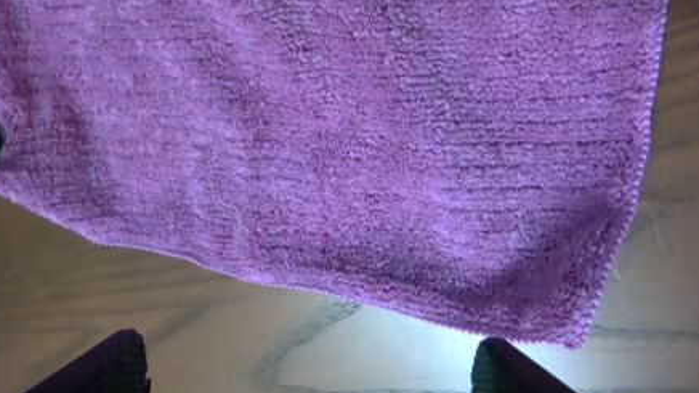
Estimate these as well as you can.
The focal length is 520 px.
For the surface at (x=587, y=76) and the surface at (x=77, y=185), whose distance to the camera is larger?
Looks like the surface at (x=77, y=185).
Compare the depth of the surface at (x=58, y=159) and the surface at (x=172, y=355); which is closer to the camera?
the surface at (x=58, y=159)
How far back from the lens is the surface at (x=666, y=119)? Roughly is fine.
17 cm or so.
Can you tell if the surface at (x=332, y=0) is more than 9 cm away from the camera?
Yep.
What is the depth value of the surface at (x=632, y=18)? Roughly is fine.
It's roughly 15 cm from the lens.
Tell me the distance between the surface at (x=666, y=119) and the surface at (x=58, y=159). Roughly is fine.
About 24 cm apart.
